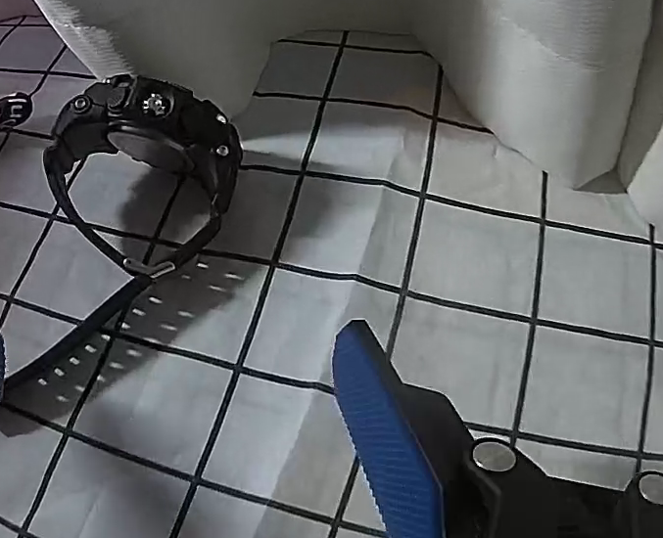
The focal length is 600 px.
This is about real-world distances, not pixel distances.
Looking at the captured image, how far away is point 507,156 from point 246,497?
161 mm

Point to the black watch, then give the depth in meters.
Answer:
[147,141], 0.193 meters

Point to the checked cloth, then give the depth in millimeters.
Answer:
[509, 309], 210 millimeters

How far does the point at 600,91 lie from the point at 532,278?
71mm

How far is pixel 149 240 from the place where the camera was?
0.224 metres

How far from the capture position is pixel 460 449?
0.090 m

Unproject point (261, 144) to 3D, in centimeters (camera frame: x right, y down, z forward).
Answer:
(-2.8, -5.1, 24.3)

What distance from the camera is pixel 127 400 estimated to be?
196mm

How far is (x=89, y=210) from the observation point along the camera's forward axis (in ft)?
0.759

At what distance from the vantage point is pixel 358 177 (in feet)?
0.767

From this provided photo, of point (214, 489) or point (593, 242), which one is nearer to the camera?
point (214, 489)

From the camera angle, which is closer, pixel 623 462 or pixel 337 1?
pixel 623 462

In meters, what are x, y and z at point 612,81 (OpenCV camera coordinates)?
(0.093, -0.054, 0.172)

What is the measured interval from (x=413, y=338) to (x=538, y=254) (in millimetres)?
58

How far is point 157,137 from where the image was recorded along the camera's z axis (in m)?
0.190

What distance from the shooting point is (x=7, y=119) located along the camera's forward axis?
0.797 feet

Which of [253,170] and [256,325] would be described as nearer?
[256,325]

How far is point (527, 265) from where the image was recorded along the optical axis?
0.713 feet

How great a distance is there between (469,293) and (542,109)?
0.226ft
